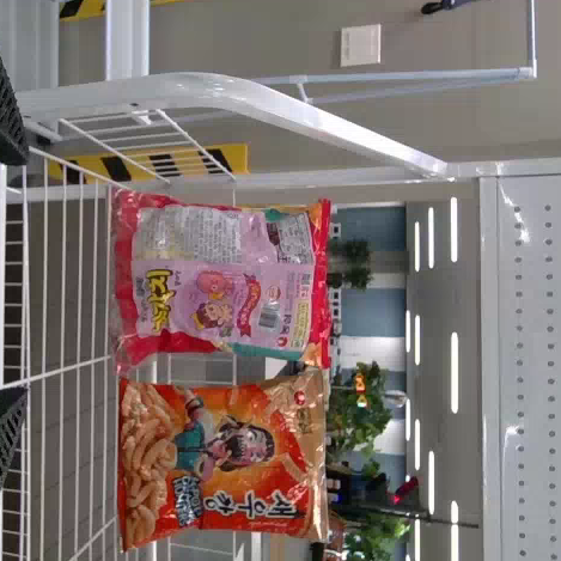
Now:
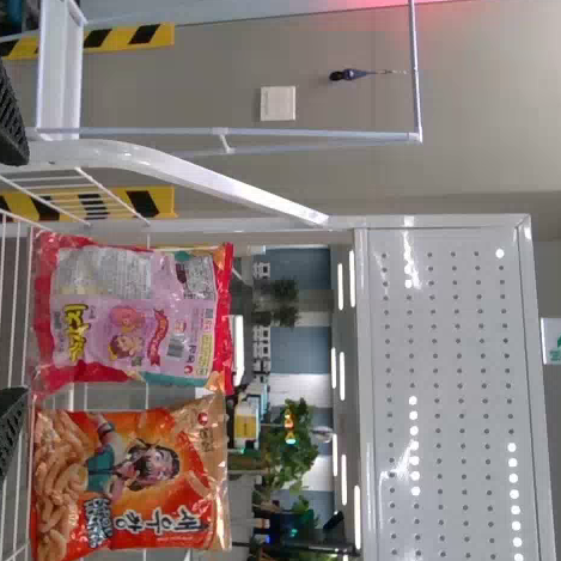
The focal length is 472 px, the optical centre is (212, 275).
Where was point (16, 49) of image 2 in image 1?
[83, 7]
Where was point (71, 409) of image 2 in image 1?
[155, 382]
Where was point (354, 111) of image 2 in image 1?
[450, 48]
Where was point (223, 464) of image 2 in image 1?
[321, 445]
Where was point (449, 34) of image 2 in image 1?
out of view
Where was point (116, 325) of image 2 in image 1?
[203, 292]
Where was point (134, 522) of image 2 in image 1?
[225, 503]
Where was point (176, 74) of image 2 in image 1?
[247, 21]
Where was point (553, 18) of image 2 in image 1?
out of view
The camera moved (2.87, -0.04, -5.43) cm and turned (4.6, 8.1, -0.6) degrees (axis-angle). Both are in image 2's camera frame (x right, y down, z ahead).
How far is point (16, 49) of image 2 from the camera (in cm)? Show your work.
In image 1: (83, 7)
Lens distortion: small
With the camera's turn undone = (83, 7) rotated by (-4.6, -8.1, 0.6) degrees = (18, 42)
Parallax in y = 42 - 49 = -7 px, too small to triangulate
Depth ≈ 175.7 cm
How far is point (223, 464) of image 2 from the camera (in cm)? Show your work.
In image 1: (321, 445)
Lens distortion: small
With the camera's turn undone = (321, 445) rotated by (-4.6, -8.1, 0.6) degrees = (253, 486)
Parallax in x = 253 - 223 = 30 px
Pixels from centre = 253 - 212 = 41 px
Depth = (focal length * move right - pixels from centre * move ahead) / parallax = (472 * 2.87 - 41 * (-5.43)) / 30 = (1354.64 - (-222.63)) / 30 = 1577.27 / 30 = 52.6 cm
